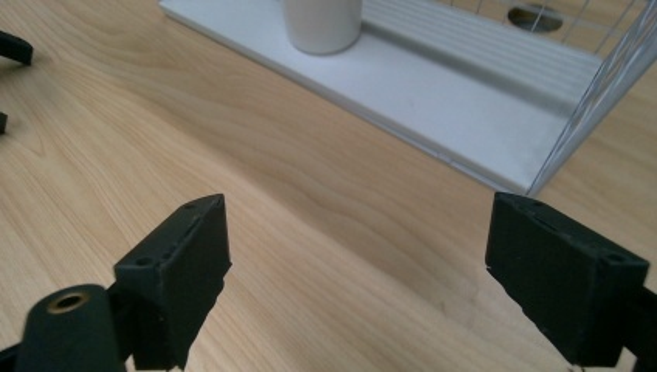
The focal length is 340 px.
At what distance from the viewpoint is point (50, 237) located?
0.22 m

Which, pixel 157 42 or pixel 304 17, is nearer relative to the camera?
pixel 304 17

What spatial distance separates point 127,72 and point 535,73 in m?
0.35

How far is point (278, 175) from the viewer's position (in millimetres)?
240

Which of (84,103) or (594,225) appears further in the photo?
(84,103)

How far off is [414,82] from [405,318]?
0.17 meters

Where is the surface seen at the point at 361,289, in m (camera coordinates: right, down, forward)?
(0.019, 0.059, 0.194)

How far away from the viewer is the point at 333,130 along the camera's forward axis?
259mm

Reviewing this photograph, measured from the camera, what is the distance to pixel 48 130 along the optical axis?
27.8cm

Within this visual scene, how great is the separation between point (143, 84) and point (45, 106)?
0.09 metres

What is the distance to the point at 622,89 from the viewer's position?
13.8cm

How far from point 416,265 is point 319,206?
7.1 cm

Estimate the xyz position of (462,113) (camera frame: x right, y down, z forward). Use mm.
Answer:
(96, -51, 241)

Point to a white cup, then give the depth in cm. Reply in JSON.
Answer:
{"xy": [323, 24], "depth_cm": 25.7}

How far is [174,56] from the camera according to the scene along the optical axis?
32.2cm

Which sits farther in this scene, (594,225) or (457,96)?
(457,96)

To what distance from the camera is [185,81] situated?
30.0 cm

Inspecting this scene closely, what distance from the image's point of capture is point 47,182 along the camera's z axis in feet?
0.82
